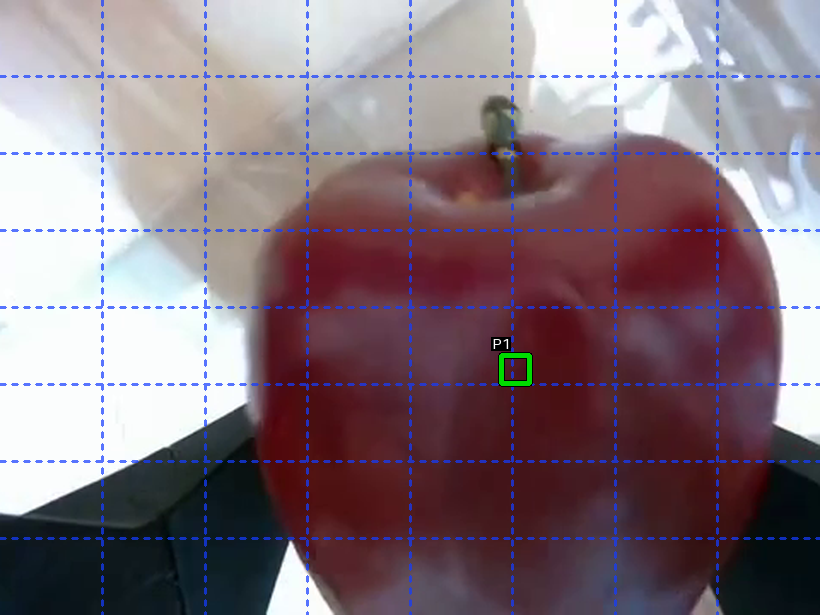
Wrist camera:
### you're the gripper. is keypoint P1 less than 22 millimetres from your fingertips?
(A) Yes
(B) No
B

